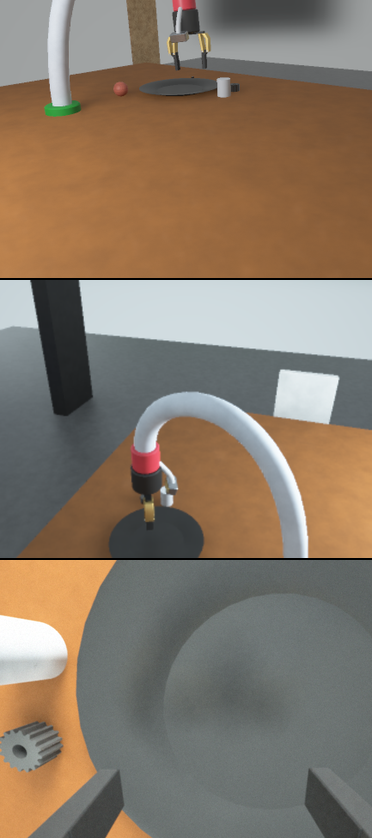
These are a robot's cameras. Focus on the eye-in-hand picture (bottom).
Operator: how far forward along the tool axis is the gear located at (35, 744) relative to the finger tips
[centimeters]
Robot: 5.1
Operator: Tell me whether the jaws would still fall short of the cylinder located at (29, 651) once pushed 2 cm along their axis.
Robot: Yes.
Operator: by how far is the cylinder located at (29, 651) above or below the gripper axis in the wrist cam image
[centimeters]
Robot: 5.7 up
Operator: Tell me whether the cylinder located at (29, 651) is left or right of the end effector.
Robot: left
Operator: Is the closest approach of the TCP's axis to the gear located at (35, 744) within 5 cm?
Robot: No.
